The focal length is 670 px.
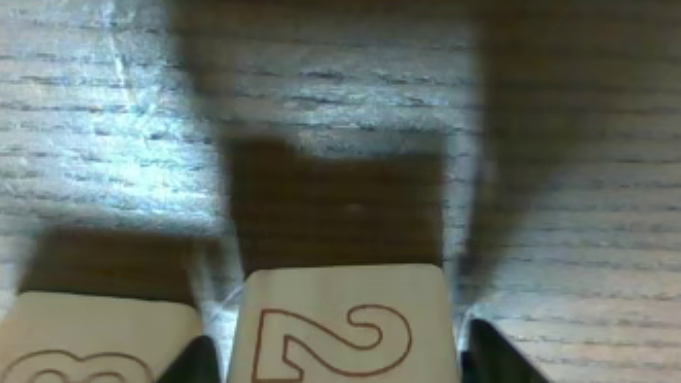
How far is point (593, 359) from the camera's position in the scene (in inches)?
4.36

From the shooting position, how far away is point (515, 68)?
81mm

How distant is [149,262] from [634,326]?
0.247ft

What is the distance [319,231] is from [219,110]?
0.023 metres

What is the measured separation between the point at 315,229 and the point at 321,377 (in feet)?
0.069

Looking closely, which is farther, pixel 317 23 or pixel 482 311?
pixel 482 311

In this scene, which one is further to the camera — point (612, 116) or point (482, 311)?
point (482, 311)

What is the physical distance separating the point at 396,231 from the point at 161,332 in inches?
1.49

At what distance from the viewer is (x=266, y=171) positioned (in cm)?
9.0

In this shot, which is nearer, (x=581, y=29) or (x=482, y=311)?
(x=581, y=29)

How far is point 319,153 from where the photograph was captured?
0.289ft

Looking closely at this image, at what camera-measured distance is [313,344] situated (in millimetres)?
88

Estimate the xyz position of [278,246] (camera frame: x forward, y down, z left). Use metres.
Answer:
(0.098, 0.008, 0.009)

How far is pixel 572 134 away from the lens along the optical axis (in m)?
0.086

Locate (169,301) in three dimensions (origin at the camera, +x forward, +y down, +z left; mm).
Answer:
(105, 17, 27)

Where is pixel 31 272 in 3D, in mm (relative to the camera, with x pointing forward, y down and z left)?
(102, 12, 47)

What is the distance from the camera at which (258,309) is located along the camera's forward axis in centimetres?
9.2

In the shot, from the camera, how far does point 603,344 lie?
0.357 ft

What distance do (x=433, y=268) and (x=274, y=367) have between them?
2.7cm

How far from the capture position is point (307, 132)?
0.283 ft

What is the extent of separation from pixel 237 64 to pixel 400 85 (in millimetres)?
20
